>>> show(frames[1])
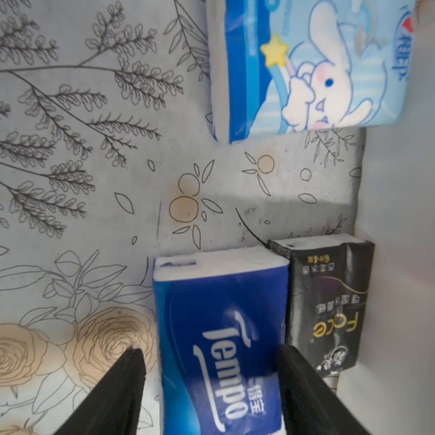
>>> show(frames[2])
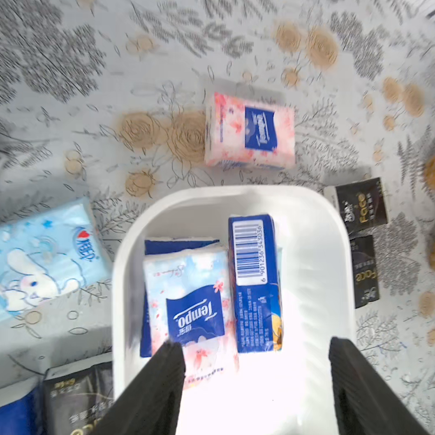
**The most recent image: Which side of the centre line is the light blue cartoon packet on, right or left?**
left

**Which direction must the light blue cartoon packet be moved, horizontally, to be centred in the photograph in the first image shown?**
left

